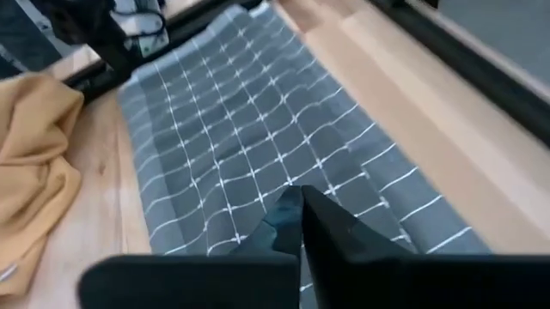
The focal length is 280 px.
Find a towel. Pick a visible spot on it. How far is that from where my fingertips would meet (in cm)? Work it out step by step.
Where the fingertips would meet: at (300, 201), depth ~ 10.9 cm
Towel: at (40, 104), depth ~ 37.8 cm
Forward = object depth - fingertip depth = 37.8 - 10.9 = 26.9 cm
Right of the fingertips ~ -32.9 cm
Down from the fingertips ~ -8.6 cm
Total distance = sqrt(forward**2 + right**2 + down**2) = sqrt(26.9**2 + (-32.9)**2 + (-8.6)**2) = 43.4 cm
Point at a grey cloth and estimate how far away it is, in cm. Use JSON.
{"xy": [249, 125], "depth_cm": 33.4}
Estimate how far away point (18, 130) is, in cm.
36.0
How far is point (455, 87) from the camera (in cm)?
28.0
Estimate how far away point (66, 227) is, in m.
0.354
